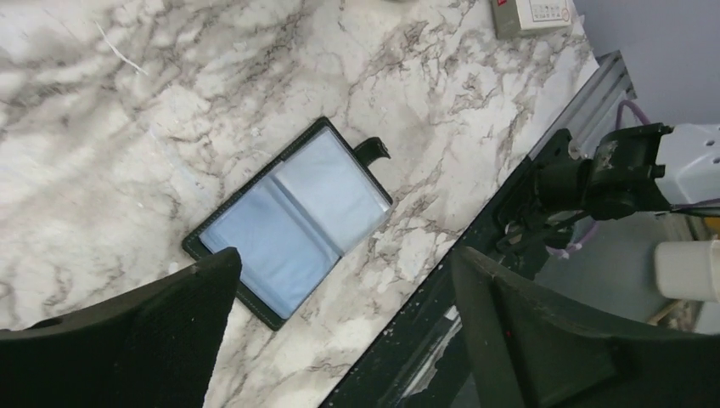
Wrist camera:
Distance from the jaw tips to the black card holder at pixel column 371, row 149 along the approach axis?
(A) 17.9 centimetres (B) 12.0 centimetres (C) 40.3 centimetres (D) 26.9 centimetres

A

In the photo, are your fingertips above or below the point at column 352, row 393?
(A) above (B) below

A

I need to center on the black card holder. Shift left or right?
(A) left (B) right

B

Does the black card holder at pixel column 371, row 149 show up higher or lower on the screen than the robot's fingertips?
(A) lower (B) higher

B

